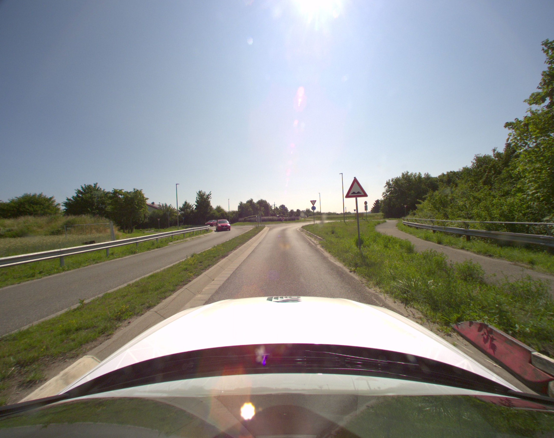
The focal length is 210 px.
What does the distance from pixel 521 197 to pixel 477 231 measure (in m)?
2.02

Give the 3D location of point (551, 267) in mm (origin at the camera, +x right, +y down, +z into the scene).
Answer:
(6368, 1151, 4871)

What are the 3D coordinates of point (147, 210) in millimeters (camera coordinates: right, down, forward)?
(-24004, -1281, 37198)

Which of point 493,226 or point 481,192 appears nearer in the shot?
point 493,226

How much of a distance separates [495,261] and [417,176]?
64.4 m

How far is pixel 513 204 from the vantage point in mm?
8829

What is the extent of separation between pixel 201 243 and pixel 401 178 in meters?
63.7

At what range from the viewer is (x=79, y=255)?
10.2 m

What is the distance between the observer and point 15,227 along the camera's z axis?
1212 inches

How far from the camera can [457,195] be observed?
605 inches

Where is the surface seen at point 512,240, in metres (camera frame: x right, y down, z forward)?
(8.53, 0.82, 7.63)

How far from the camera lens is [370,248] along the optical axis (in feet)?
21.6

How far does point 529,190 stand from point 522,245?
3379 millimetres

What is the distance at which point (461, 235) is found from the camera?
10.7m

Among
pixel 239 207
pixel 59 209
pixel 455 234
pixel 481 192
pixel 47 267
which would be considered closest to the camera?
pixel 47 267

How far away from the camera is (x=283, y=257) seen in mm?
6660

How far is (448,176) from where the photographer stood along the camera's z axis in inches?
2333

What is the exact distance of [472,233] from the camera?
10800mm

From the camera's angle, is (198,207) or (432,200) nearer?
(432,200)

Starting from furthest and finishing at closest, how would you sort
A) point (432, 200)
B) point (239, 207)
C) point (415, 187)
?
point (239, 207), point (415, 187), point (432, 200)

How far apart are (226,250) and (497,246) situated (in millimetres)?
9538

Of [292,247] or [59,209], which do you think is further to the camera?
[59,209]

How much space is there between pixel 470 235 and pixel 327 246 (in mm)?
7325
